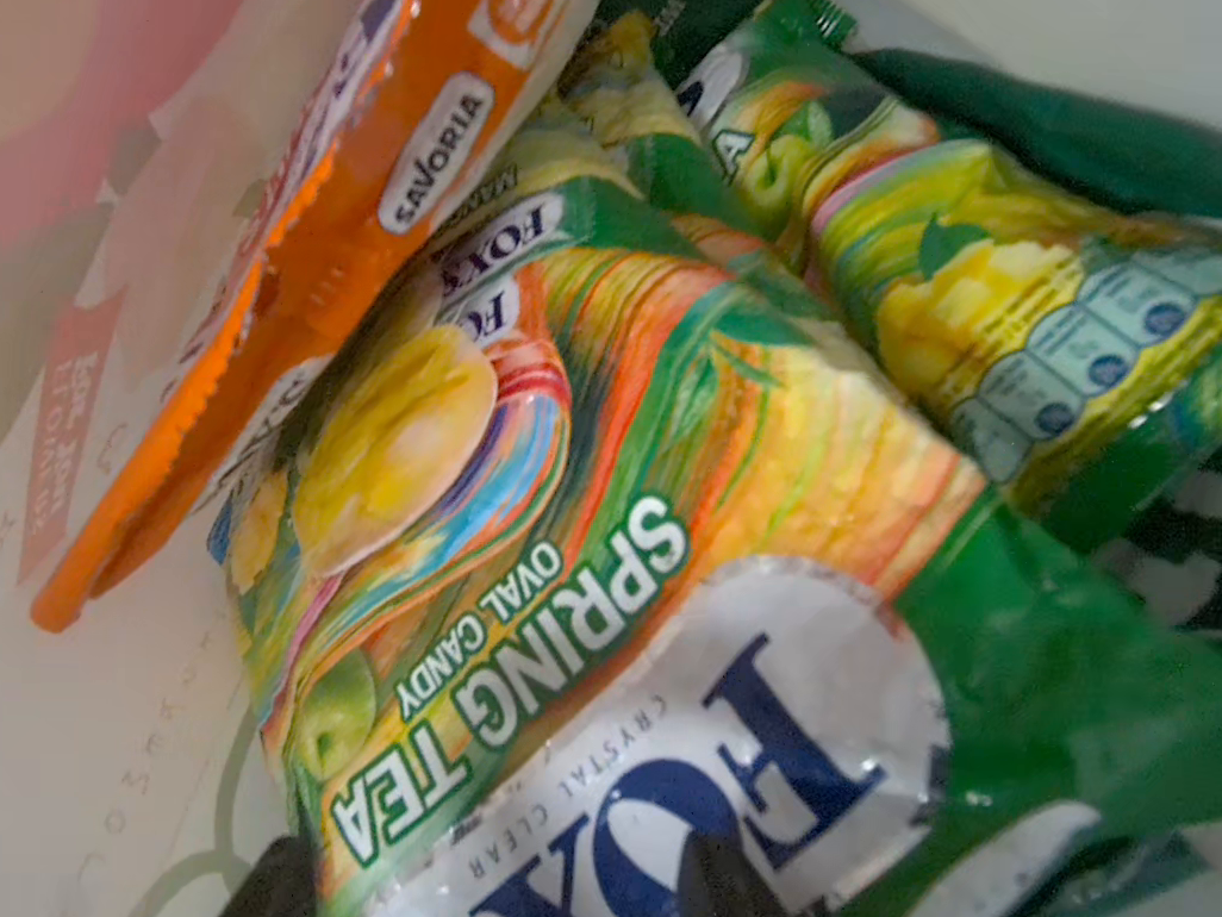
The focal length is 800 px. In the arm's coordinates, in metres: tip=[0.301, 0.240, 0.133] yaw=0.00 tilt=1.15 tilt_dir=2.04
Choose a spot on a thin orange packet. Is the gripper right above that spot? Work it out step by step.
Thin orange packet: at (382, 149)
Where the gripper would land: (644, 879)
Error right in the image ≈ 0.006 m, ignoring height (the point only appears left of the landing spot because of the viewpoint)
Error up in the image ≈ 0.086 m
Image right, in the arm's axes = (cos(yaw), sin(yaw)) = (cos(0.00), sin(0.00)) = (1.000, 0.000)
Image up, in the arm's axes = (-sin(yaw), cos(yaw)) = (0.000, 1.000)
Move = error right × image right + error up × image up = 0.006 × (1.000, 0.000) + 0.086 × (0.000, 1.000) = (0.006, 0.086) m
New position = tip + move = (0.301, 0.240) + (0.006, 0.086) = (0.307, 0.326) m
Distance to move = √(0.006² + 0.086²) = 0.086 m
Lined up (within 0.02 m)? 0.086 ≥ 0.02, so no
